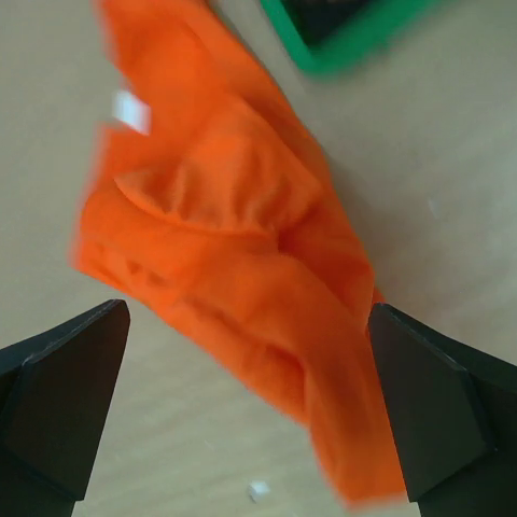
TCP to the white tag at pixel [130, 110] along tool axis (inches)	9
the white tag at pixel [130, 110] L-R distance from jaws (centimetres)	10 left
